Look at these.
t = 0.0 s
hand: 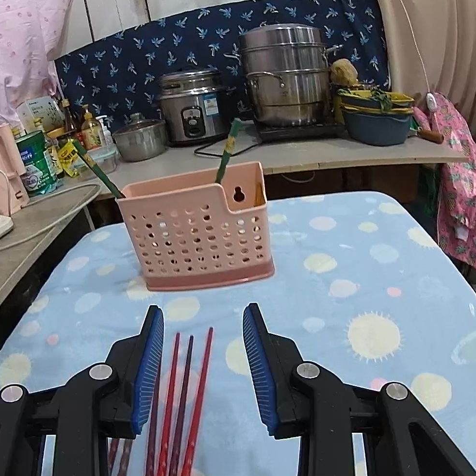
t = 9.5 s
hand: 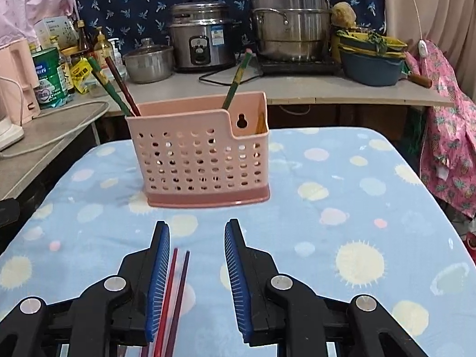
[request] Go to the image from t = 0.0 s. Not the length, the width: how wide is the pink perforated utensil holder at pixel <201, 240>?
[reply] 18.1 cm.
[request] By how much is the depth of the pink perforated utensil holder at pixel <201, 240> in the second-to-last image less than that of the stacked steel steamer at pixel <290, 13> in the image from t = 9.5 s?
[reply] 36.4 cm.
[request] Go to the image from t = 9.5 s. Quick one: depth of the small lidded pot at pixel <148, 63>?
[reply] 93.7 cm.
